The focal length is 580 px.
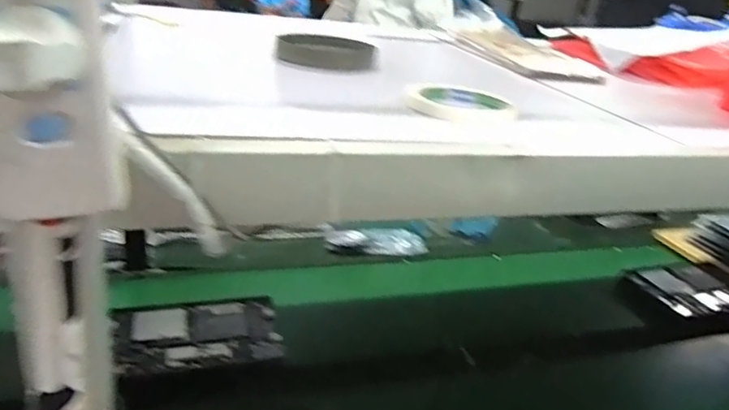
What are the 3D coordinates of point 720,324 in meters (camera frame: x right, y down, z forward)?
(0.711, 0.238, 1.163)

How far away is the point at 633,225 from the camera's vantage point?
151.9cm

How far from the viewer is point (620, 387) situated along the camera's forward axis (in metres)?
1.089

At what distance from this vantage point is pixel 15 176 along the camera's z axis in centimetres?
25.3

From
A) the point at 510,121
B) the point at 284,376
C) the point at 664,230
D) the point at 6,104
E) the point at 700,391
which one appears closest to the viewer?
the point at 6,104

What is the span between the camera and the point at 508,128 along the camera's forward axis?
47.1cm

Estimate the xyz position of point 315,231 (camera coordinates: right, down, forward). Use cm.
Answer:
(-10.5, 5.7, 125.8)

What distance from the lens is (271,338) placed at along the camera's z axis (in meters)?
0.906

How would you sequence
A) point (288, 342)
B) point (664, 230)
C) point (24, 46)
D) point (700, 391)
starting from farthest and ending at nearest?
1. point (664, 230)
2. point (700, 391)
3. point (288, 342)
4. point (24, 46)

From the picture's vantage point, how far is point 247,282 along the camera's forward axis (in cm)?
115.1

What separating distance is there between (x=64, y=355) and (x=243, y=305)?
668mm

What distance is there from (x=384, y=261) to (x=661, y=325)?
54.3 centimetres

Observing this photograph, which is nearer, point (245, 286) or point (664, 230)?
point (245, 286)

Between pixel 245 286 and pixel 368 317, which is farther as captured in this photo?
pixel 245 286

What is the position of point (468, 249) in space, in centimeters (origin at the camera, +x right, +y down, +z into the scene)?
(23.1, 9.9, 130.3)

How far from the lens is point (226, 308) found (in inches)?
38.11

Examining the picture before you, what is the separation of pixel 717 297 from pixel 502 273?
44.6cm

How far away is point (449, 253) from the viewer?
1277 millimetres

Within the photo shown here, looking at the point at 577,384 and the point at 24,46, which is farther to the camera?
the point at 577,384

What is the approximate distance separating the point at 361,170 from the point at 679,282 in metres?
1.112

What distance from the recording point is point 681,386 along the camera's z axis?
1069 millimetres

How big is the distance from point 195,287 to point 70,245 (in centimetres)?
84.8

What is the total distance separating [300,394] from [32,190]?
63.8cm
